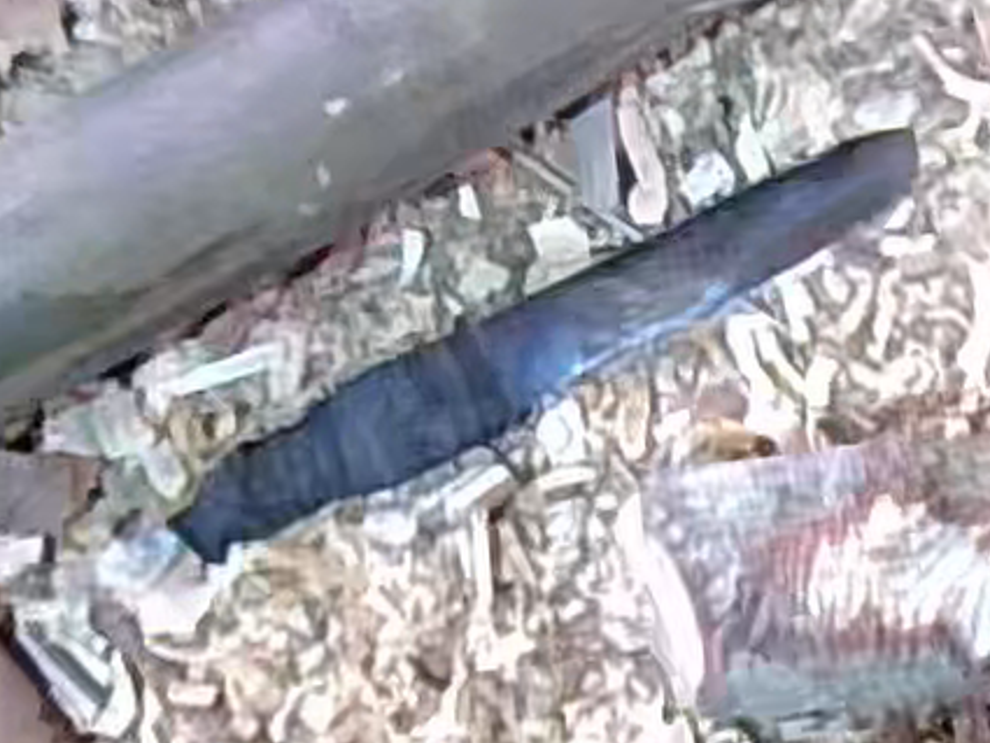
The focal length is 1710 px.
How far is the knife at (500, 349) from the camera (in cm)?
55.5
